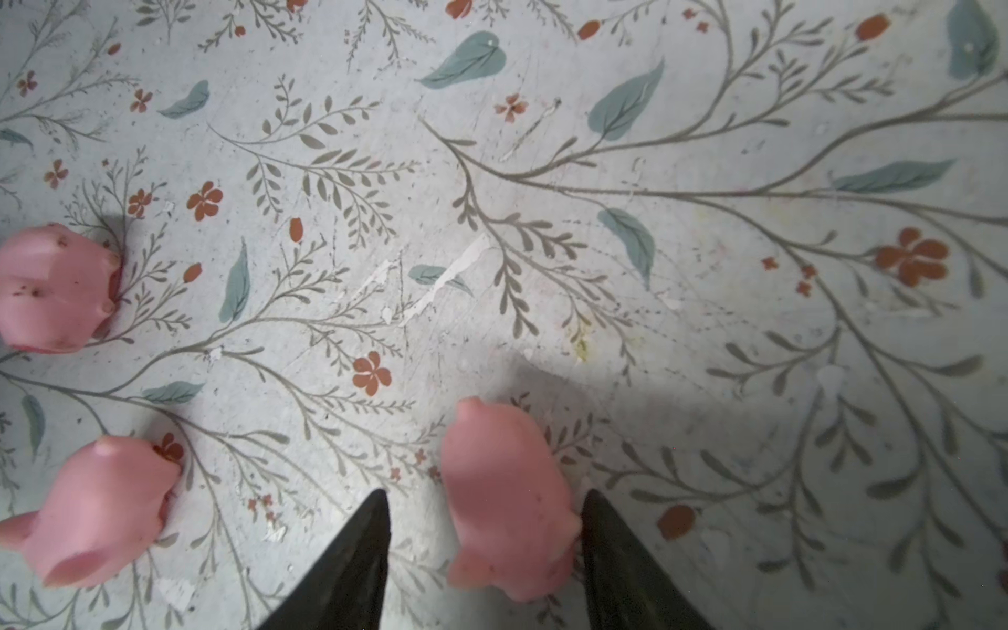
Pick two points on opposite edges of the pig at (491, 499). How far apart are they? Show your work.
Actual size: about 3.2 cm
Edge pixels: (447, 503), (573, 494)
Size in the image = sqrt((573 - 447)^2 + (503 - 494)^2) = 126 px
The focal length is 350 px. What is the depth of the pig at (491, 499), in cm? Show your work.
Distance from the camera = focal length * actual size / size in the image = 350 * 3.2 / 126 = 8.9 cm
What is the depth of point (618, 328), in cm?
10.9
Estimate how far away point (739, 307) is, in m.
0.103
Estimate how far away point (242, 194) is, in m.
0.146
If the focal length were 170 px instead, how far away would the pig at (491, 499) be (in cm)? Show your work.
Distance from the camera = focal length * actual size / size in the image = 170 * 3.2 / 126 = 4.3 cm
